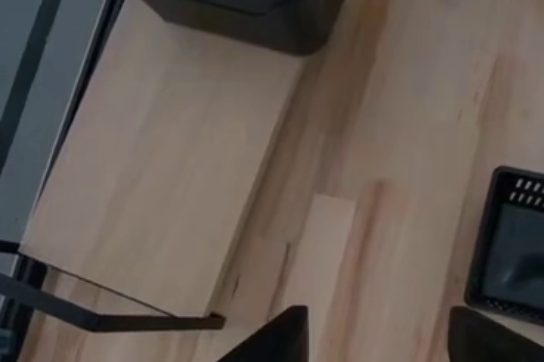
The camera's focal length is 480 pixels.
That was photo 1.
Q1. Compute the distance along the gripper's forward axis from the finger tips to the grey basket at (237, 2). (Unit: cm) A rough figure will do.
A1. 30 centimeters

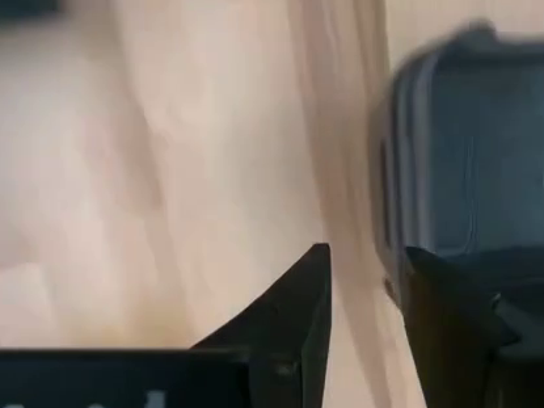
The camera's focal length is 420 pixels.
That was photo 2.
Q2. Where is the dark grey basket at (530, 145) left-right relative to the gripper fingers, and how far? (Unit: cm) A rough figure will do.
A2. 13 centimeters to the right

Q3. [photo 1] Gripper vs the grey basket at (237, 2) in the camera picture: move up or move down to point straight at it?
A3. Up

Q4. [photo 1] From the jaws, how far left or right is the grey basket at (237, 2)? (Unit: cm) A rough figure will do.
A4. 9 centimeters to the left

